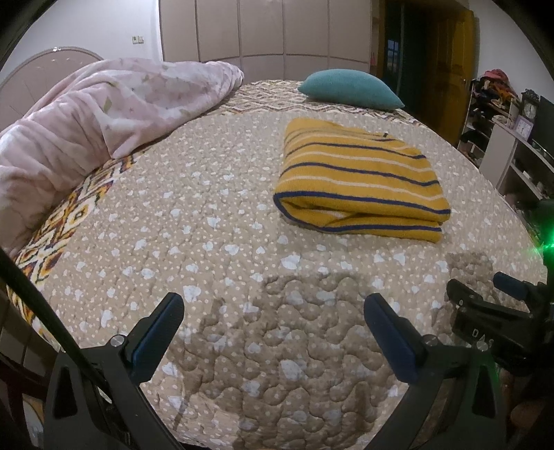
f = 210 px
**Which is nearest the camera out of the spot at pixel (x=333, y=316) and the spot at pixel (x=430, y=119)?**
Should be the spot at pixel (x=333, y=316).

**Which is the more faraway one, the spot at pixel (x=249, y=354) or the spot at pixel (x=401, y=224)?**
The spot at pixel (x=401, y=224) is farther.

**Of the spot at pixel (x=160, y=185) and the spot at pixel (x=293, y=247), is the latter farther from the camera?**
No

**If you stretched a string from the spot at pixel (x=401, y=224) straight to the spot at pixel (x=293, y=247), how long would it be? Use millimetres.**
Estimated: 122 mm.

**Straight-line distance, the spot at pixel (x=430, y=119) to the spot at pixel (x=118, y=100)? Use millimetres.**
It comes to 3312 mm.

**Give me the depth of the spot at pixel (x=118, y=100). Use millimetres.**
The camera is 352 mm from the spot at pixel (x=118, y=100).

